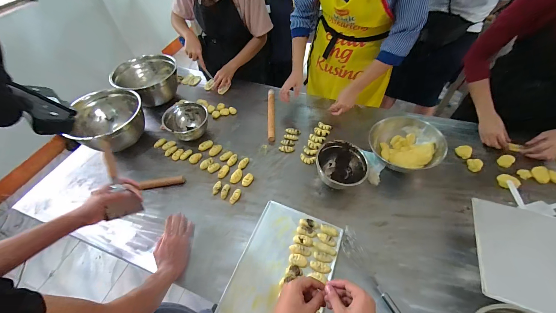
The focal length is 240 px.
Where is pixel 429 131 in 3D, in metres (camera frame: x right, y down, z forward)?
(0.533, -0.086, 0.841)

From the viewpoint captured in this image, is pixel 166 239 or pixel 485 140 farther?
pixel 485 140

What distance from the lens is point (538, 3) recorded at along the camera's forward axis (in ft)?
2.344

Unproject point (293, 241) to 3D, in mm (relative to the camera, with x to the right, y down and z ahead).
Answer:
(47, 254, 714)

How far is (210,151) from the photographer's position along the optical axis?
3.073ft

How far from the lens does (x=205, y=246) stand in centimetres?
73.5

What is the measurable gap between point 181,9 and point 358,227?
122.3 centimetres

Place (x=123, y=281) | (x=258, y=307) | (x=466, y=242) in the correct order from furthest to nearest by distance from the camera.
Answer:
1. (x=123, y=281)
2. (x=466, y=242)
3. (x=258, y=307)

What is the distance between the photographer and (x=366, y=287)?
667 millimetres

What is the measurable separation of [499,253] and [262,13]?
1224 mm

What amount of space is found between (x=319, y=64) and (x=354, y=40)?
212 mm

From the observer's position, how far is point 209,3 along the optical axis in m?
1.067

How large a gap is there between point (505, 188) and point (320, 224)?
0.589 m

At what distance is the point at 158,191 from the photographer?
83.0cm

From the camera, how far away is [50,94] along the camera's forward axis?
39.0 centimetres

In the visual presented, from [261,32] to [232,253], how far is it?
3.201ft

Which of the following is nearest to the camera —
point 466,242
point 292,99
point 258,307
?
point 258,307

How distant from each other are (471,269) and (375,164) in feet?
1.310

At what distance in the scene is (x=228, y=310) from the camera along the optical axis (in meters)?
0.614

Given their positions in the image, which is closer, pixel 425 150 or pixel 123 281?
pixel 425 150

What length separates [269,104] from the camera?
43.54 inches

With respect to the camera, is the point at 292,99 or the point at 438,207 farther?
the point at 292,99

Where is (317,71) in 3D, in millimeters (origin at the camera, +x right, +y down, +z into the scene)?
(193, -419, 1180)
